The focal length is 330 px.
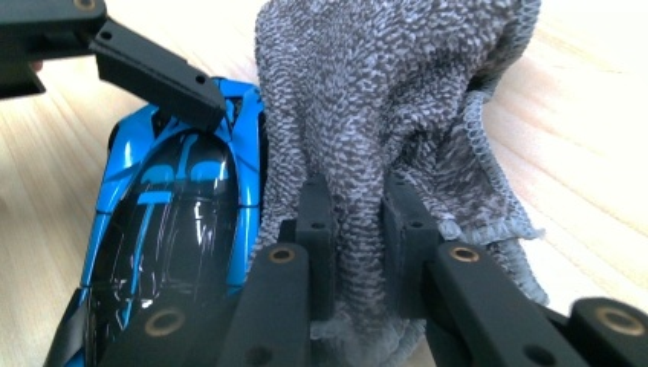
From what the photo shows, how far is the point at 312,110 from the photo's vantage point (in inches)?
3.61

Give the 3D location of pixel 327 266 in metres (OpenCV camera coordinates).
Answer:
(0.001, 0.017, 0.067)

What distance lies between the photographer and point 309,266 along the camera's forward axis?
6.0cm

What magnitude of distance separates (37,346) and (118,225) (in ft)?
0.232

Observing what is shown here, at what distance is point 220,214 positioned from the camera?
0.104 meters

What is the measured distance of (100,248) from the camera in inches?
4.20

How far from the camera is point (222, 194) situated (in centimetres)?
10.7

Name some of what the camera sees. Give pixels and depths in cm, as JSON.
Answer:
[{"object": "bunched grey knitted cloth", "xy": [382, 107], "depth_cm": 8.2}]

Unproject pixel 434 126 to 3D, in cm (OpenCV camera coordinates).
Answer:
(2.9, -1.5, 8.6)

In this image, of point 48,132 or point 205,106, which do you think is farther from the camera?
point 48,132

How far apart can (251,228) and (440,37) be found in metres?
0.073

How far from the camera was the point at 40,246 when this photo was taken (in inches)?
5.72

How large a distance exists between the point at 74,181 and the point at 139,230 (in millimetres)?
84

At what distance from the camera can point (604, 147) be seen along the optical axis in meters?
0.117

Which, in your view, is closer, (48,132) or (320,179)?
(320,179)

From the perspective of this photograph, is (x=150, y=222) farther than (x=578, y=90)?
No

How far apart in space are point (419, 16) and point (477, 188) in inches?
1.83

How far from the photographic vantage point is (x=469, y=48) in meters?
0.080
